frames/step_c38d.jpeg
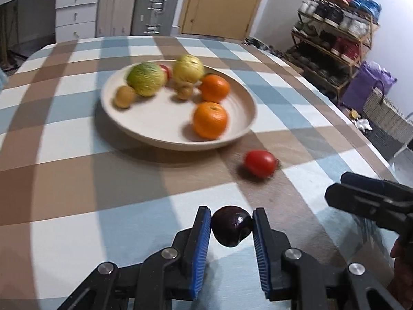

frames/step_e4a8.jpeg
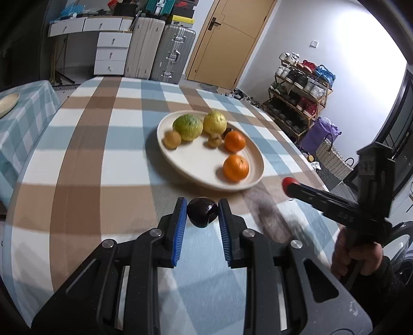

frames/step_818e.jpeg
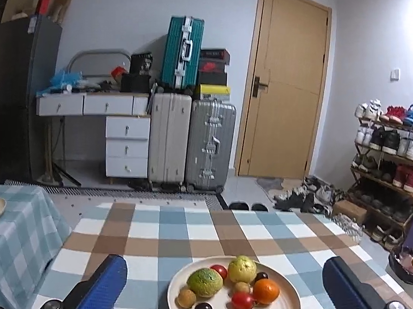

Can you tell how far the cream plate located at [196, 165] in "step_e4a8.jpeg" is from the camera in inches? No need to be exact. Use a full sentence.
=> The camera sees the cream plate located at [196, 165] in "step_e4a8.jpeg" at a depth of 10 inches.
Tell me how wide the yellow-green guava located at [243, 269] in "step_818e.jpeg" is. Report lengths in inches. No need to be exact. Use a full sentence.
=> Edge to edge, the yellow-green guava located at [243, 269] in "step_818e.jpeg" spans 2 inches.
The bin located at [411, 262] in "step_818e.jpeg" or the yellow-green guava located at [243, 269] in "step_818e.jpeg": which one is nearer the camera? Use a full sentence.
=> Comparing how far the bin located at [411, 262] in "step_818e.jpeg" and the yellow-green guava located at [243, 269] in "step_818e.jpeg" are from the camera, the nearer is the yellow-green guava.
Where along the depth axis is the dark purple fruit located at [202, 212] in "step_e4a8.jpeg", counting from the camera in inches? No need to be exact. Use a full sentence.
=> The estimated depth of the dark purple fruit located at [202, 212] in "step_e4a8.jpeg" from the camera is 5 inches.
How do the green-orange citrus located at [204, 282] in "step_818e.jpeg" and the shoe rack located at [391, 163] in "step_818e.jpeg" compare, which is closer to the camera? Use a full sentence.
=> In the comparison between the green-orange citrus located at [204, 282] in "step_818e.jpeg" and the shoe rack located at [391, 163] in "step_818e.jpeg", the closer to the camera is the green-orange citrus.
